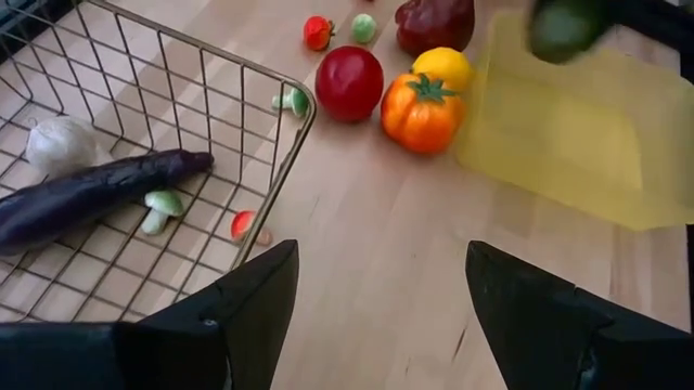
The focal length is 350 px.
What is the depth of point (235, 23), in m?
0.393
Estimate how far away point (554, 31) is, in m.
0.260
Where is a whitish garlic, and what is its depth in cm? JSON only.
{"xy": [60, 143], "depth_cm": 26.1}
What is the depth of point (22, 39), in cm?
29.8
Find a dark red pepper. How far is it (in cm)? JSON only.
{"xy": [435, 22], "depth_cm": 37.9}
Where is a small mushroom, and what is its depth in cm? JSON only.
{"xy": [163, 206], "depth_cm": 27.8}
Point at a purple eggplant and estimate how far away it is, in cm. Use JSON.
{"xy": [98, 195], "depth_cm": 25.7}
